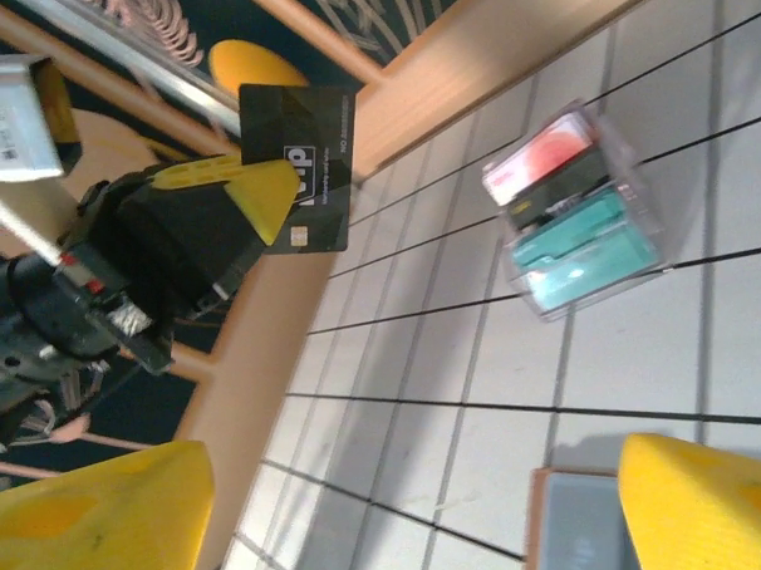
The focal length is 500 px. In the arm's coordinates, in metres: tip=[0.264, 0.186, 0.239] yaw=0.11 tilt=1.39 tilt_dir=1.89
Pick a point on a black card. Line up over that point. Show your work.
Black card: pixel (299, 163)
Spot straight below the gripper: below the image
Gap right in the image ≈ -0.057 m
Gap up in the image ≈ 0.172 m
Image right, in the arm's axes = (cos(yaw), sin(yaw)) = (cos(0.11), sin(0.11)) = (0.994, 0.110)
Image up, in the arm's axes = (-sin(yaw), cos(yaw)) = (-0.110, 0.994)
Move = gap right · image right + gap up · image up = -0.057 · (0.994, 0.110) + 0.172 · (-0.110, 0.994) = (-0.076, 0.165) m
Goal = tip + move = (0.264, 0.186) + (-0.076, 0.165) = (0.188, 0.351) m
Length of the move = √((-0.076)² + 0.165²) = 0.182 m
Lined up before moving (within 0.02 m)? 0.182 ≥ 0.02, so no
